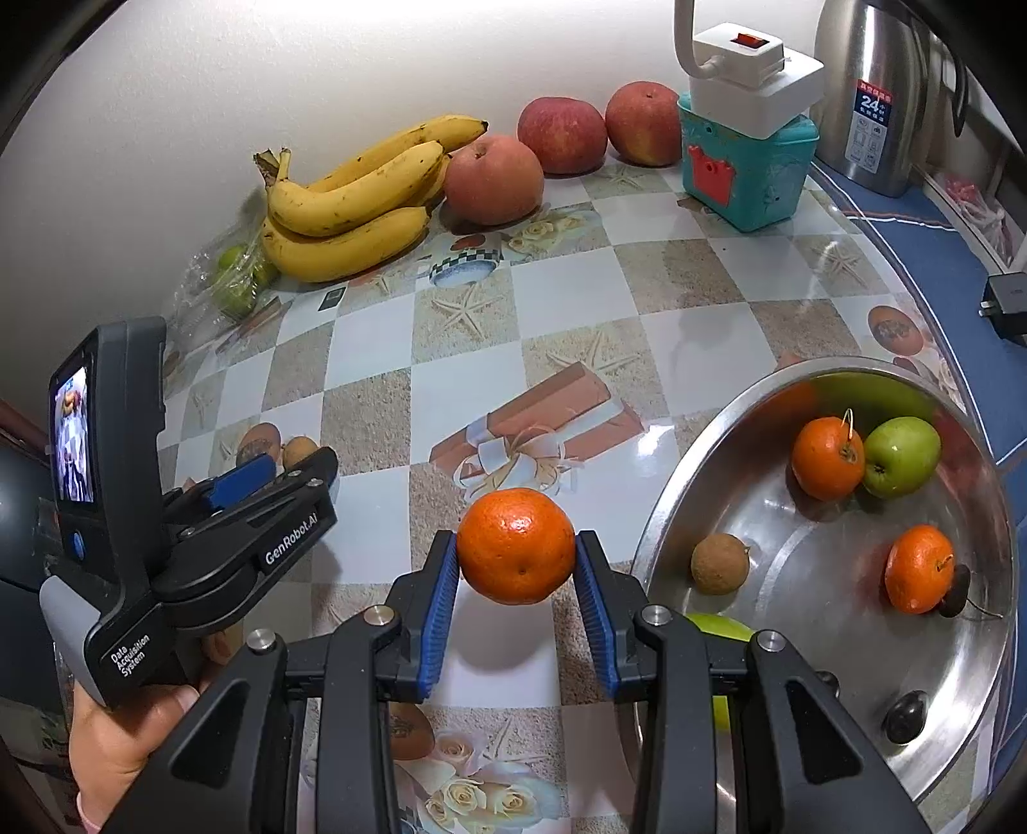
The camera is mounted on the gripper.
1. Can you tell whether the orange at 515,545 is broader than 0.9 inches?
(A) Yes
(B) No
(A) Yes
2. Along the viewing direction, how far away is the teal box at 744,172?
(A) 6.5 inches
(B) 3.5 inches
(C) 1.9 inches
(A) 6.5 inches
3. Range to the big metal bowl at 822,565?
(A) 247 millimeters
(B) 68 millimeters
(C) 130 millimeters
(C) 130 millimeters
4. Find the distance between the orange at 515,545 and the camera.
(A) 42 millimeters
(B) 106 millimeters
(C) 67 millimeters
(B) 106 millimeters
